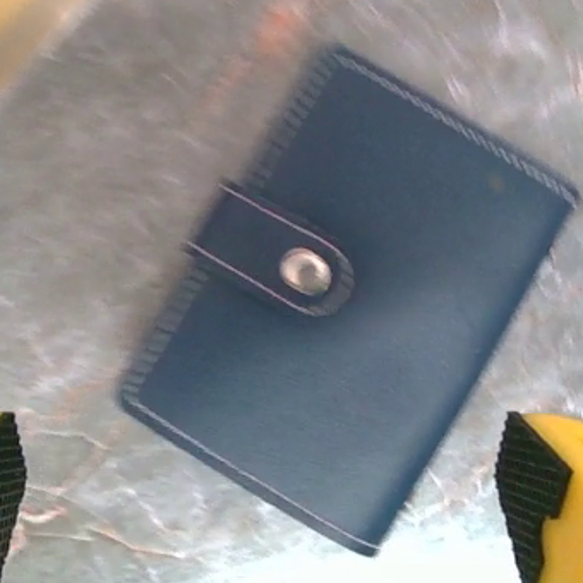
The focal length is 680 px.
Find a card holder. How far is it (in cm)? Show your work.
Pixel: (354, 366)
Edges: (233, 480), (452, 111)
Span in the image = sqrt((452 - 233)^2 + (480 - 111)^2) = 429 px
Real span ≈ 10.5 cm
Depth = focal length * real span / span in the image = 680 * 10.5 / 429 = 16.6 cm
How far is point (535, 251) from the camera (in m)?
0.165
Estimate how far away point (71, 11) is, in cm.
18.9
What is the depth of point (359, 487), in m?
0.164
